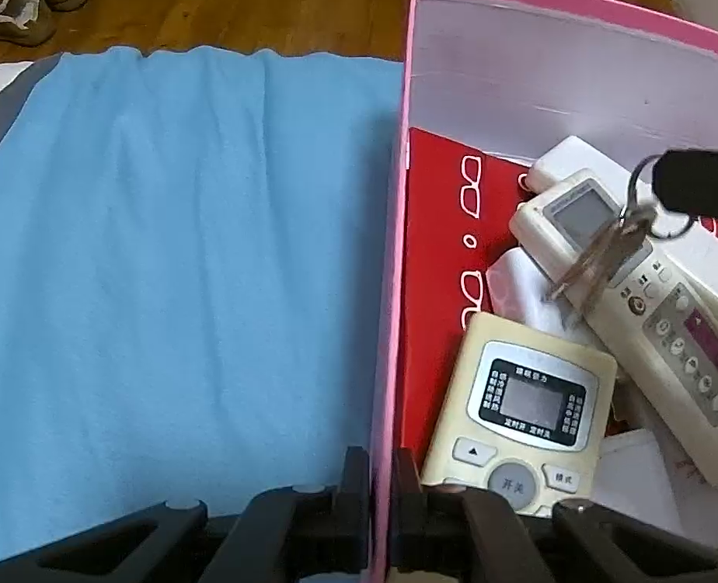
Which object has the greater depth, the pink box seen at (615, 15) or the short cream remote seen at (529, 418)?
the pink box
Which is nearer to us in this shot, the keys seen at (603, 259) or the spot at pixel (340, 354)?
the keys seen at (603, 259)
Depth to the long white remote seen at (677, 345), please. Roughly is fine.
~194 mm
